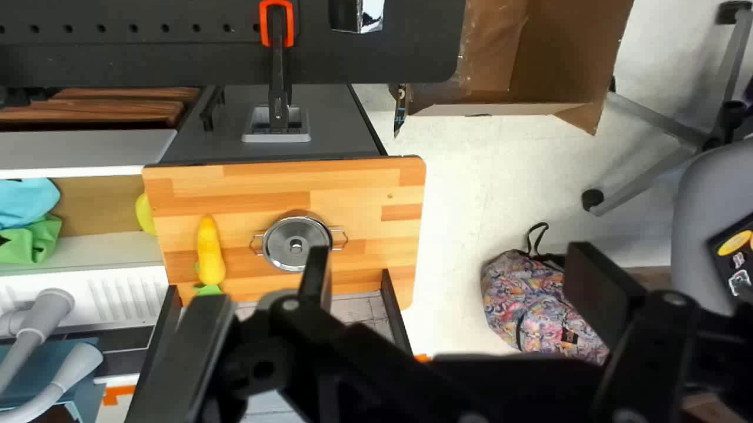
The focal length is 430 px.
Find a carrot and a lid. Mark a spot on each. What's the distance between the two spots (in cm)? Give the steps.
Carrot: pixel (209, 252), depth ~ 61.3 cm
Lid: pixel (290, 247), depth ~ 63.2 cm
Difference across the image ~ 11.2 cm
Depth difference = 63.2 - 61.3 = 1.9 cm
Total distance = sqrt(difference across the image**2 + depth difference**2) = sqrt(11.2**2 + 1.9**2) = 11.4 cm
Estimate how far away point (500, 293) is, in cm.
135.0
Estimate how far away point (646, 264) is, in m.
1.58
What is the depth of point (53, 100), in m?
0.81
